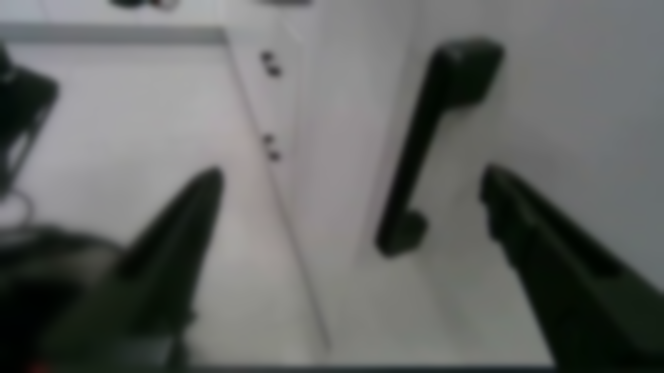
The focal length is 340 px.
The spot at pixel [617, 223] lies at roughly 135 mm from the camera.
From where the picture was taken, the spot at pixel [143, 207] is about 963 mm away.
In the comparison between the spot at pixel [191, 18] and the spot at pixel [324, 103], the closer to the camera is the spot at pixel [324, 103].
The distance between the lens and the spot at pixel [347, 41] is 365 mm.
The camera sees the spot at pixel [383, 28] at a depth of 290 mm.
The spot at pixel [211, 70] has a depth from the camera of 1556 mm.
